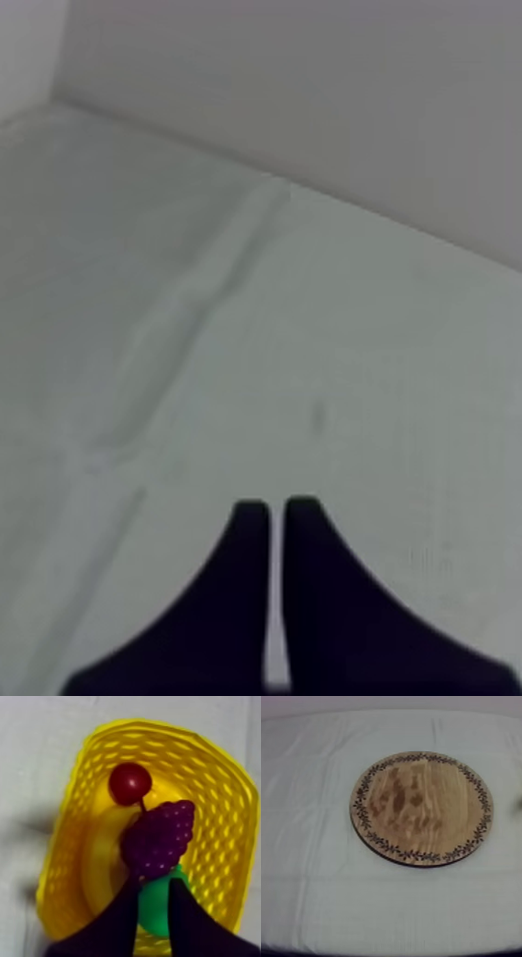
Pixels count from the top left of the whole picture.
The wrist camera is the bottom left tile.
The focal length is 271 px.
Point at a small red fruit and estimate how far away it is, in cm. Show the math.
Location: (130, 783)
Edges: (123, 806), (136, 763)
Size in pixels = sqrt((136 - 123)**2 + (806 - 763)**2) = 45 px
Physical size ~ 4.8 cm
Distance = focal length * physical size / size in pixels = 271 * 4.8 / 45 = 28.9 cm
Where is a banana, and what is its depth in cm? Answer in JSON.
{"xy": [101, 862], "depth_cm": 28.6}
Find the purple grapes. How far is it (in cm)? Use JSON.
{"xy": [159, 838], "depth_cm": 26.9}
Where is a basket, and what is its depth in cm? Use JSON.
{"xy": [229, 786], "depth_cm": 27.8}
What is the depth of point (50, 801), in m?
0.283
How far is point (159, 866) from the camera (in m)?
0.271
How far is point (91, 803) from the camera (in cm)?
27.8
